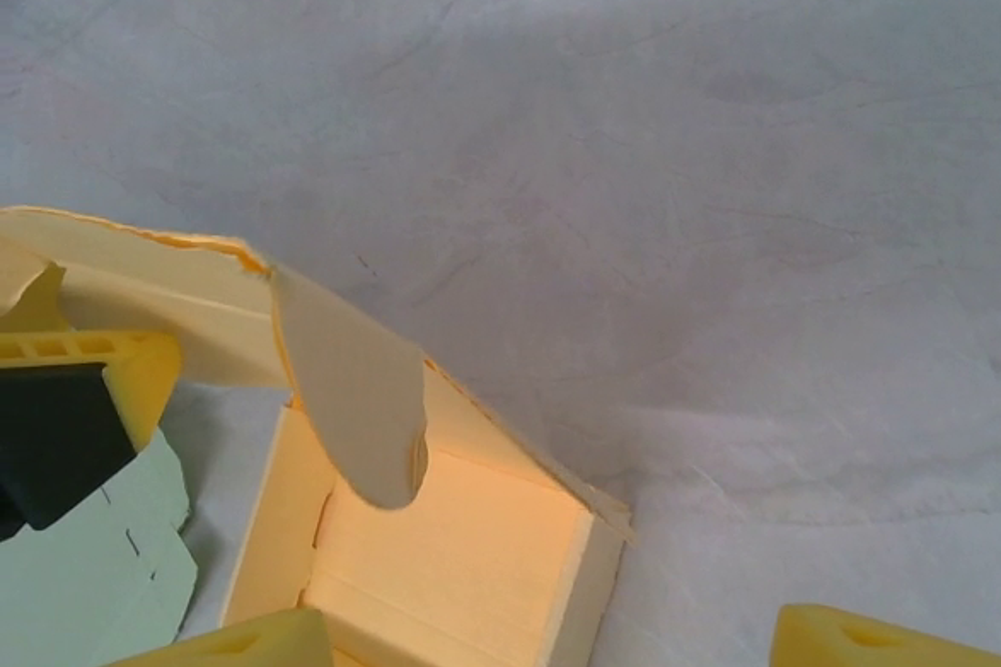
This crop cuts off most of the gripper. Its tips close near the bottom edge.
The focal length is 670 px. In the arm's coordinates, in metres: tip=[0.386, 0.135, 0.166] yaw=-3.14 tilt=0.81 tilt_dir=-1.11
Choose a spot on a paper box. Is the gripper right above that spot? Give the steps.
Paper box: at (452, 553)
Going straight down, the gripper lands at: (740, 591)
Offset right in the image ~ -0.116 m
Offset up in the image ~ 0.013 m
Image right, in the arm's axes = (cos(yaw), sin(yaw)) = (cos(-3.14), sin(-3.14)) = (-1.000, -0.002)
Image up, in the arm's axes = (-sin(yaw), cos(yaw)) = (0.002, -1.000)
Move = offset right * image right + offset up * image up = -0.116 * (-1.000, -0.002) + 0.013 * (0.002, -1.000) = (0.116, -0.013) m
Target = tip + move = (0.386, 0.135) + (0.116, -0.013) = (0.502, 0.122) m
Length of the move = sqrt(0.116**2 + (-0.013)**2) = 0.117 m
Lined up (within 0.02 m)? 0.117 >= 0.02, so no
